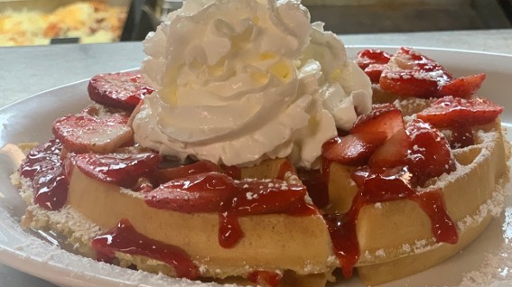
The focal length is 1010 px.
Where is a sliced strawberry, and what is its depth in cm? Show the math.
Pixel: (194, 194)
Edges: (144, 199), (237, 189)
Size in pixels = √((237 − 144)² + (199 − 189)²) = 94 px
True size ≈ 3.1 cm
Depth = focal length × true size ÷ size in pixels = 1010 × 3.1 ÷ 94 = 33.3 cm
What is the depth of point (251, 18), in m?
0.360
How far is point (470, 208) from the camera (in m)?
0.373
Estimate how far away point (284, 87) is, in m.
0.356
